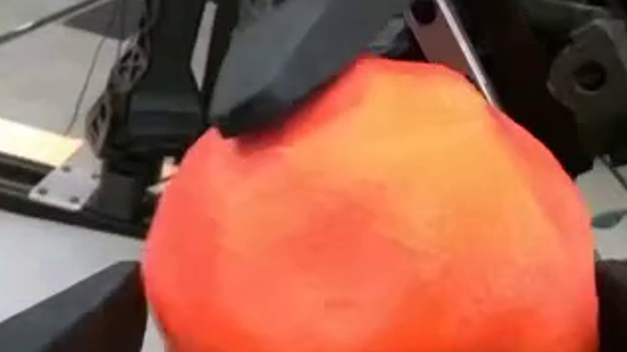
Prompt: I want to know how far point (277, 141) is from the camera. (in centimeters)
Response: Point (277, 141) sits about 7.9 centimeters away.

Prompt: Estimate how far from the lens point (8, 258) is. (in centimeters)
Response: It's about 52.5 centimeters away.

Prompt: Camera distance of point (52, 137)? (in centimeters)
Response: Roughly 73.1 centimeters.

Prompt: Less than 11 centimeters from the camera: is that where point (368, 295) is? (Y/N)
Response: Y

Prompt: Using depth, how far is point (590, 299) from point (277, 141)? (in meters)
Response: Roughly 0.045 meters in a straight line.

